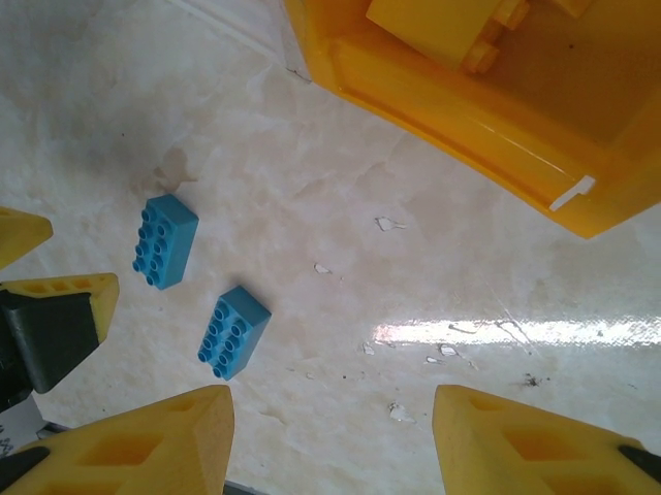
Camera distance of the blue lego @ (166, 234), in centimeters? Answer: around 26.8 centimeters
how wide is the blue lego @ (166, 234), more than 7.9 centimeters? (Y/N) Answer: N
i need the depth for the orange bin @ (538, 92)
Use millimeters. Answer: around 150 millimeters
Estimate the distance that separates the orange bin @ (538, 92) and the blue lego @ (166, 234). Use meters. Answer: around 0.225 meters
